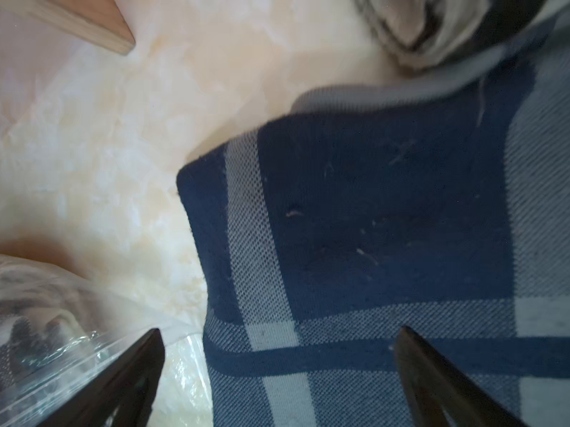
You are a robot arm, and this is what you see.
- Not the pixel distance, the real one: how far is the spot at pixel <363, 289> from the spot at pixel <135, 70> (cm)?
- 21.0 cm or so.
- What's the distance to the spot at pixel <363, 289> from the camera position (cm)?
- Around 13.4 cm.
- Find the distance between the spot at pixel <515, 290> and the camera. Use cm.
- Estimated at 11.7 cm.
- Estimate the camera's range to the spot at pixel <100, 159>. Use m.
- 0.193 m or so.
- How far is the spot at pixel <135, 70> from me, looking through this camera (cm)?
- 17.1 cm from the camera.
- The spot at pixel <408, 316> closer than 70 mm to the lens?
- no
